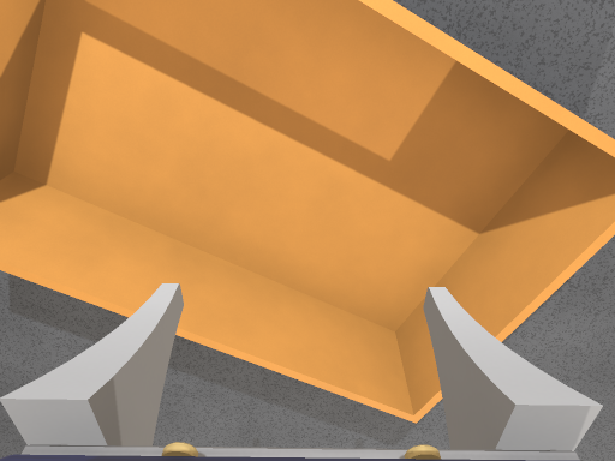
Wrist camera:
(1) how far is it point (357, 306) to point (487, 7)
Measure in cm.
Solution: It's about 22.1 cm.
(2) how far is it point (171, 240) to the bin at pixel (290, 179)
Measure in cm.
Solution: It's about 9.9 cm.
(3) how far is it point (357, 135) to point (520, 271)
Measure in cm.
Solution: It's about 12.9 cm.
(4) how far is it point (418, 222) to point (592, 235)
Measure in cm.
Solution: It's about 10.8 cm.
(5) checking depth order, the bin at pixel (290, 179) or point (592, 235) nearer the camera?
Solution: That would be point (592, 235).
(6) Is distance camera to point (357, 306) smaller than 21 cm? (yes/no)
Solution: no
